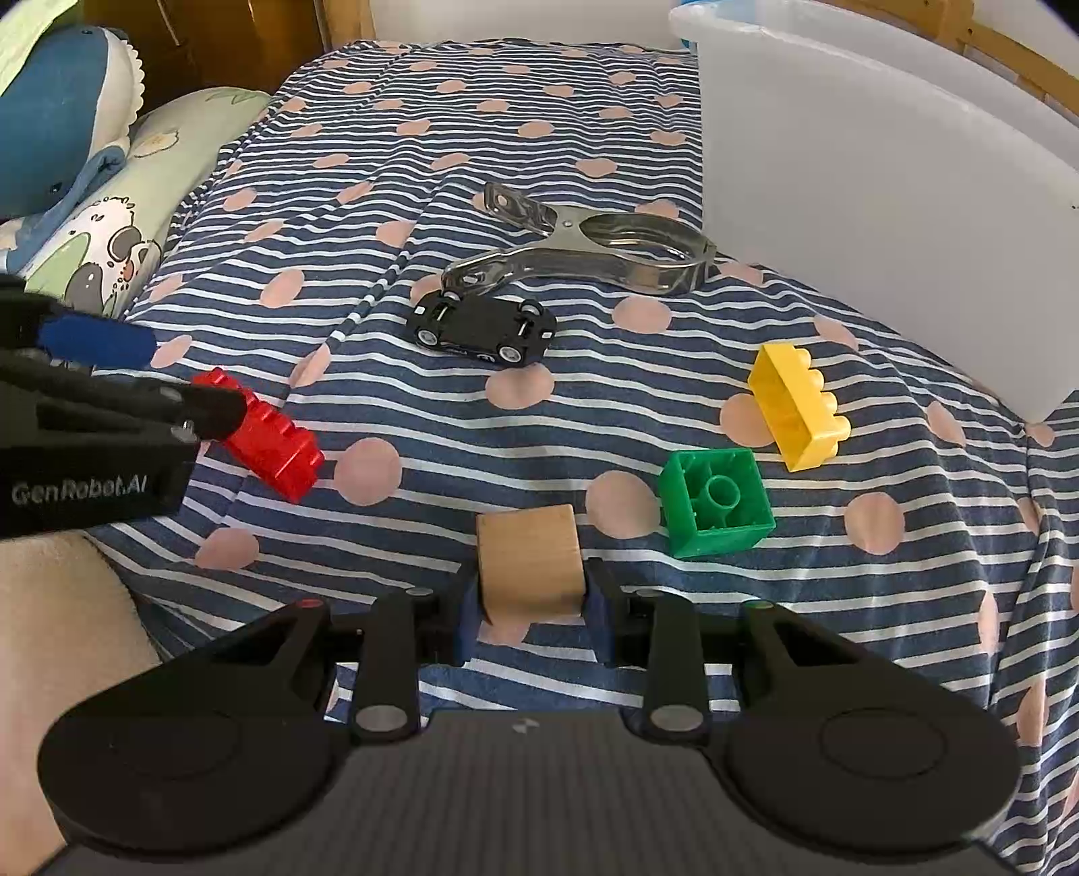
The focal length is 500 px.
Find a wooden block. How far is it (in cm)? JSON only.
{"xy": [530, 570], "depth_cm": 12.6}
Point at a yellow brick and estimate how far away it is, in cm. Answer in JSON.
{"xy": [798, 403], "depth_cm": 16.3}
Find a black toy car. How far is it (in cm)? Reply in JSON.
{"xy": [483, 327], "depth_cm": 20.4}
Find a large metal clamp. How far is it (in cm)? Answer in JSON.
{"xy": [594, 253], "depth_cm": 22.1}
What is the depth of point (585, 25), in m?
0.43
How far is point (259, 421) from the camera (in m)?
0.16
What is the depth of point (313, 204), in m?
0.27
